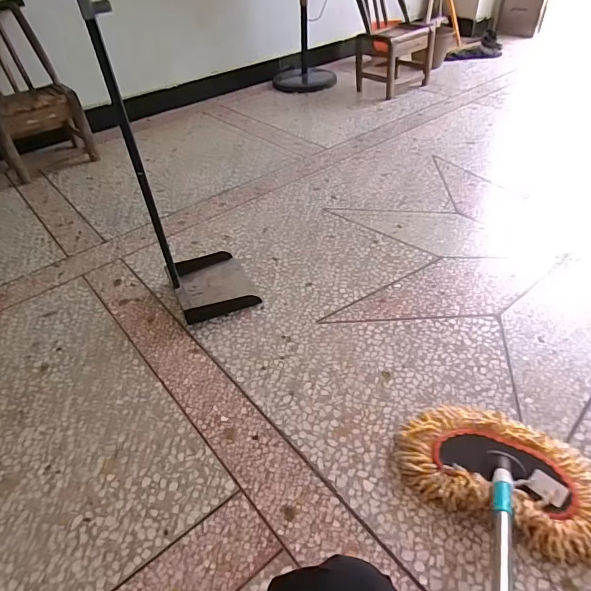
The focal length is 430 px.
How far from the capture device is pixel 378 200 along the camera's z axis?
1.773 metres

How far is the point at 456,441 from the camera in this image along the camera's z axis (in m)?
0.871

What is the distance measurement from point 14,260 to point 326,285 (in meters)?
1.295

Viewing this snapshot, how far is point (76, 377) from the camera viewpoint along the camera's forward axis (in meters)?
1.163

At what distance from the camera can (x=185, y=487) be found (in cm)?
87.2

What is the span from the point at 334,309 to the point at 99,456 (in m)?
0.720

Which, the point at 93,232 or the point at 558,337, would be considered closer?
the point at 558,337

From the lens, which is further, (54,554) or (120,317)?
(120,317)

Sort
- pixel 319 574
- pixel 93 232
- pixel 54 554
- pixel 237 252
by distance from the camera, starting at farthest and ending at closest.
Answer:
pixel 93 232 → pixel 237 252 → pixel 54 554 → pixel 319 574

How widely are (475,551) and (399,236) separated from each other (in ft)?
3.420

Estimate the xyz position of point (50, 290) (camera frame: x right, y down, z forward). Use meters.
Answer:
(-0.872, -0.018, 1.498)

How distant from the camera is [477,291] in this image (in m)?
1.304

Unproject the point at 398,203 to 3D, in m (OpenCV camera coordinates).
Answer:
(0.417, -0.372, 1.747)

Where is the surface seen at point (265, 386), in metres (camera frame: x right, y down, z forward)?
(-0.075, 0.227, 1.054)

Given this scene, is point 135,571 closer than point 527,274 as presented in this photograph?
Yes

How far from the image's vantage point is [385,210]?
5.593ft

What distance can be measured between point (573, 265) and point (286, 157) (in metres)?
1.379

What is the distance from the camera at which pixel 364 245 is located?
1524mm

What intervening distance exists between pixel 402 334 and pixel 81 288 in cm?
108.8

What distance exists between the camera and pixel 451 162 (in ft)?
6.631

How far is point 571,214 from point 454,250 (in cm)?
56.1

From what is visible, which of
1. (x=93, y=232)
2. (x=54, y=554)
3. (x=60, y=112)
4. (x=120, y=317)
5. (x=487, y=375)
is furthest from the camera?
(x=60, y=112)

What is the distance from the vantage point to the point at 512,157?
2.073 m
